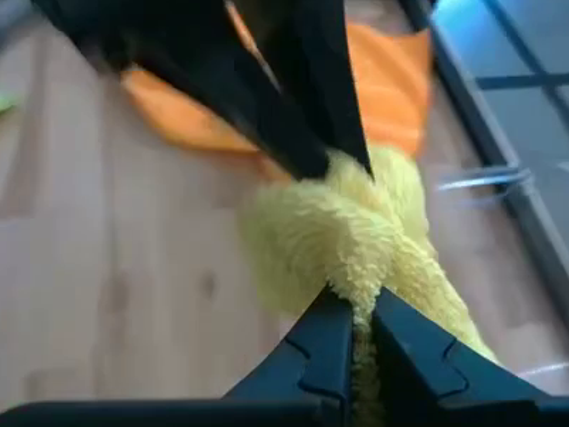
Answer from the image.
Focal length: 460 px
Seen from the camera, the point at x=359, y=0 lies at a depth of 0.582 metres.
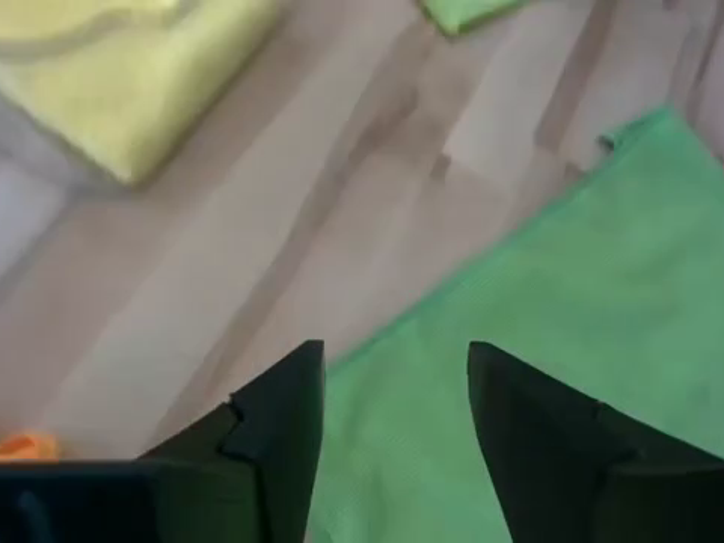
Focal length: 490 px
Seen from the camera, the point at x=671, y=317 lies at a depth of 0.276 metres.
